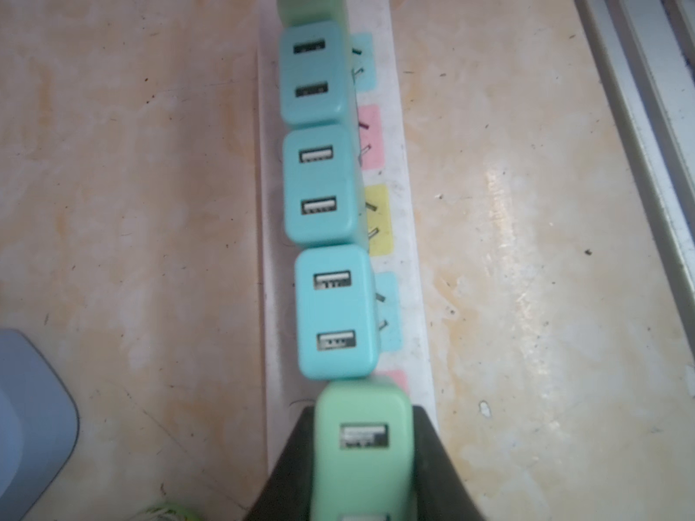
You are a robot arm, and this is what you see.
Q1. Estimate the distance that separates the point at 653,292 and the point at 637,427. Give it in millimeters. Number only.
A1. 64

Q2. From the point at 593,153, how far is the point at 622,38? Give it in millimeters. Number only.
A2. 74

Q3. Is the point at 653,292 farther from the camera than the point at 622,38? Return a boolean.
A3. false

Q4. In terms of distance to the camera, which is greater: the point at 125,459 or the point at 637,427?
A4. point at 125,459

